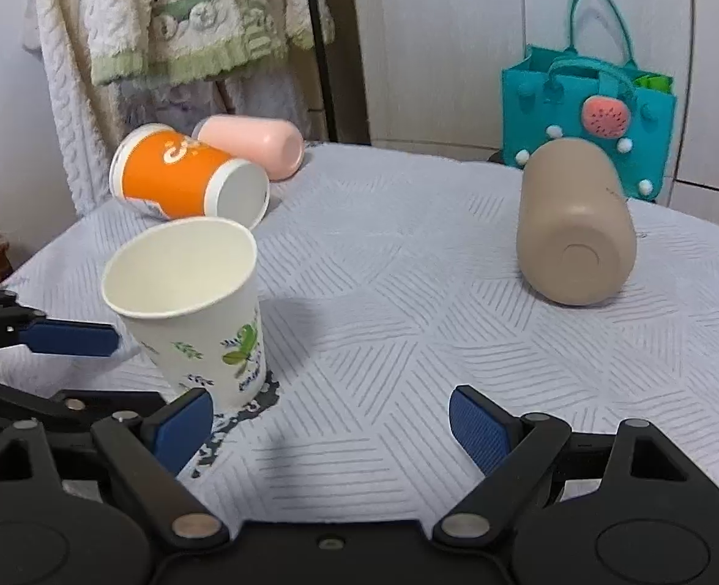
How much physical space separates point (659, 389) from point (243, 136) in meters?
0.392

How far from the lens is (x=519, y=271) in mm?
290

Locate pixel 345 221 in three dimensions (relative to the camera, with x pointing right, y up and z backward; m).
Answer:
(-0.011, 0.055, -0.353)

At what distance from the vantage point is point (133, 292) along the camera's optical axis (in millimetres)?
191

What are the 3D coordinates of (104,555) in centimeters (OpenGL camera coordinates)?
(-3.2, -3.4, -4.5)

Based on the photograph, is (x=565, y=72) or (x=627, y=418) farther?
(x=565, y=72)

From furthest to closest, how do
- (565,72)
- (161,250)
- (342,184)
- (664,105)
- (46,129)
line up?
(46,129)
(565,72)
(664,105)
(342,184)
(161,250)

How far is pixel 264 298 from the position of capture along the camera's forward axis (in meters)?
0.287

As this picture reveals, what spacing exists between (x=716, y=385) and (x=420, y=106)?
857mm

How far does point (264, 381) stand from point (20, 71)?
57.46 inches

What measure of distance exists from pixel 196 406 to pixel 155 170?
0.283 m

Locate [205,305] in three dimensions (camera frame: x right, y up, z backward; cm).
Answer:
(-5.8, -0.5, -16.5)

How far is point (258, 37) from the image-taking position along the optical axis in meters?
0.714

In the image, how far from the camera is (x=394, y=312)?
26.6 cm

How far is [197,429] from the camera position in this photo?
0.115m

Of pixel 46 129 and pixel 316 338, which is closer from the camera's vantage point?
pixel 316 338

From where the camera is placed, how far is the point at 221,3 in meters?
0.639

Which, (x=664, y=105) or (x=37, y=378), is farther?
(x=664, y=105)

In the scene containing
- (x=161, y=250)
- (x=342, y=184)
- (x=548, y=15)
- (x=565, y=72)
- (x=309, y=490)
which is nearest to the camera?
(x=309, y=490)

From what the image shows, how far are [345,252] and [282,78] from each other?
32.69 inches

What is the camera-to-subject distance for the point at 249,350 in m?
0.200

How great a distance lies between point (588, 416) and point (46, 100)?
159.7cm

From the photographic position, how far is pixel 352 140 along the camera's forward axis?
4.124 feet
